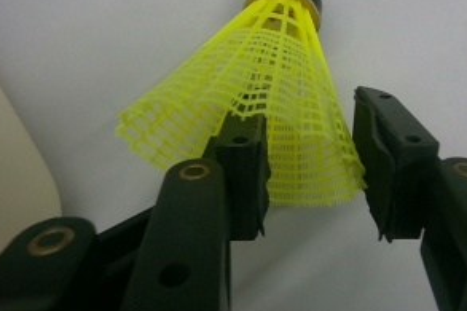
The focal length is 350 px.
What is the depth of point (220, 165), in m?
0.077
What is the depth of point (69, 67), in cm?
12.9
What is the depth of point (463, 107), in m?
0.139
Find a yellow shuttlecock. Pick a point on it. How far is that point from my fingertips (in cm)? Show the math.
Where the fingertips would meet: at (302, 115), depth ≈ 10.8 cm
Yellow shuttlecock: at (255, 72), depth ≈ 8.9 cm
Forward = object depth − fingertip depth = 8.9 − 10.8 = -1.9 cm
Right of the fingertips ≈ -1.3 cm
Down from the fingertips ≈ -1.0 cm
Total distance = √(forward² + right² + down²) = √((-1.9)² + (-1.3)² + (-1.0)²) = 2.5 cm
